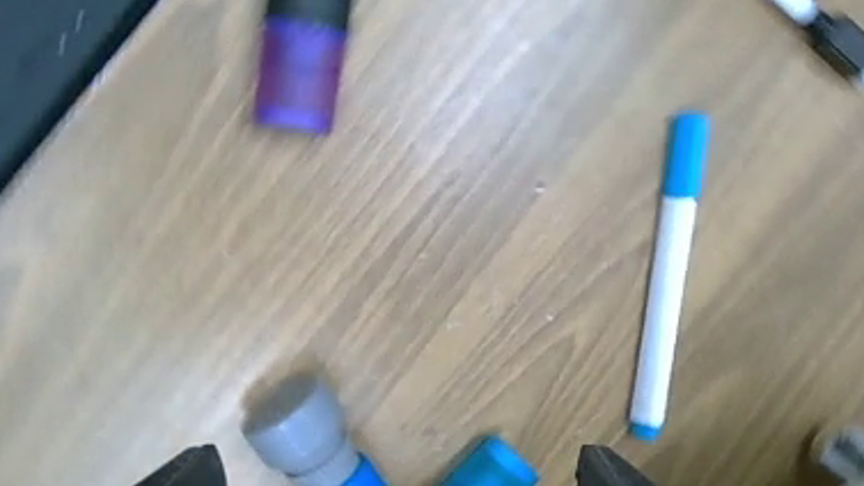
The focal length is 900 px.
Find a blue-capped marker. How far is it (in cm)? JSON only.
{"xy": [688, 127], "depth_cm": 32.4}
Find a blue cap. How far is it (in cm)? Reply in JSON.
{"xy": [496, 475], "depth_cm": 32.9}
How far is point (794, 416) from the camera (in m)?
0.371
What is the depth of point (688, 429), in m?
0.361
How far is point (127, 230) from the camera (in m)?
0.298
